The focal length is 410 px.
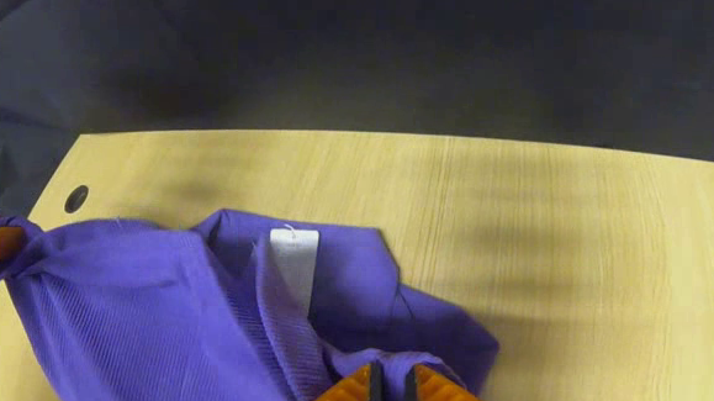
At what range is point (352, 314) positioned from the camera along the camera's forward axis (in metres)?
0.302

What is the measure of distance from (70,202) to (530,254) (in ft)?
2.034

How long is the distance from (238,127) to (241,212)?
0.132 m

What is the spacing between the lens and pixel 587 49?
0.699ft

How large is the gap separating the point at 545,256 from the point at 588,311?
0.064 metres

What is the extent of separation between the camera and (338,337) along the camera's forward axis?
0.292m

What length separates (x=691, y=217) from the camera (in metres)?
0.273

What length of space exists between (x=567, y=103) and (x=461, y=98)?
89 millimetres

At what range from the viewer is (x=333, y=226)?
0.349 m

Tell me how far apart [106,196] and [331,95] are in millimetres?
363

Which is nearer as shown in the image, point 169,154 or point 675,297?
point 675,297

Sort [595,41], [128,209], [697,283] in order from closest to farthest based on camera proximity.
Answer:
1. [595,41]
2. [697,283]
3. [128,209]

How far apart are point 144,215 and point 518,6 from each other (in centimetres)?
45.0

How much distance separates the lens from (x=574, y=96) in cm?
26.8

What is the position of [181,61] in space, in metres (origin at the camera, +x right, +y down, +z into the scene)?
(-0.160, -0.144, 0.315)

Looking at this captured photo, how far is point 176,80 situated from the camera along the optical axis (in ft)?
1.154

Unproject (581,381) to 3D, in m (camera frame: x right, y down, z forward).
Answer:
(0.163, 0.150, 0.227)

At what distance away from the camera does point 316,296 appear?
1.040 feet

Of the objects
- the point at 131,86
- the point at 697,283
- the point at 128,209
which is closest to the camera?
the point at 697,283

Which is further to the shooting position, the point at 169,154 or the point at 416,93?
the point at 169,154

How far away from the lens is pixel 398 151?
39.6 cm

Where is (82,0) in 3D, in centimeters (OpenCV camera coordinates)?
(-23.0, -18.8, 22.6)

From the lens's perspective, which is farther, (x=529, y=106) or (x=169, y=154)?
(x=169, y=154)
